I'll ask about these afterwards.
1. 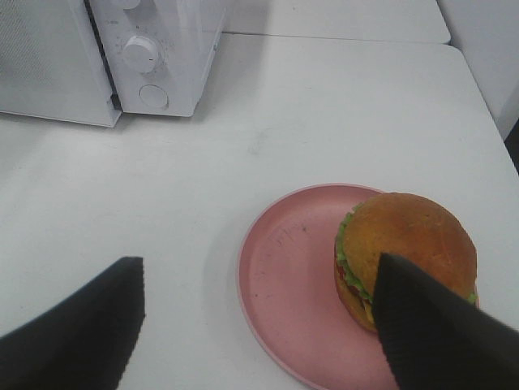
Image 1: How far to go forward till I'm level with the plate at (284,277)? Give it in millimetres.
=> 231
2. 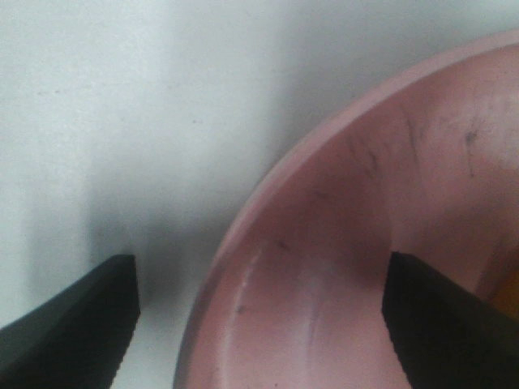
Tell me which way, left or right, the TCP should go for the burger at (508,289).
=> right
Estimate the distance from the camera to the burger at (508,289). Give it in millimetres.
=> 128
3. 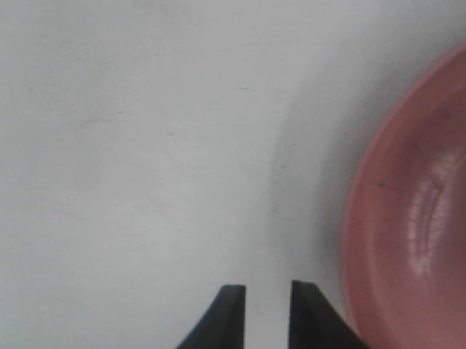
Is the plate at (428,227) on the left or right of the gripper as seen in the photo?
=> right
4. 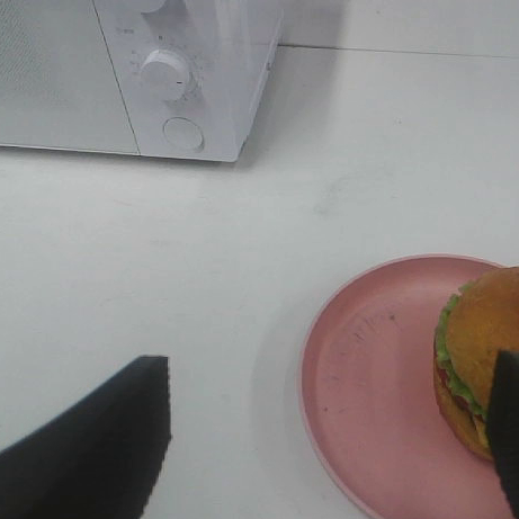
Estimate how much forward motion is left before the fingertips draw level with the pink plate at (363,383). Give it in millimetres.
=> 232
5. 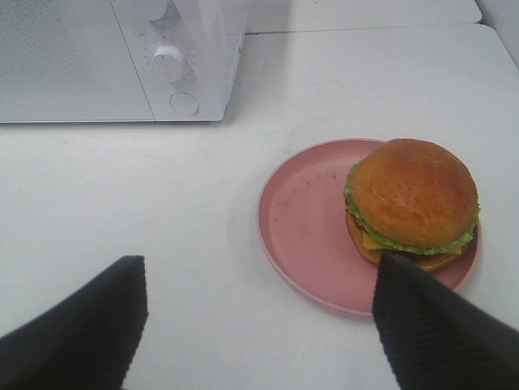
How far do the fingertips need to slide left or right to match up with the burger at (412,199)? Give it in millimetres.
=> right 124
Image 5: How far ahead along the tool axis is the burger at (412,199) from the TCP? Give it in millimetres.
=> 189
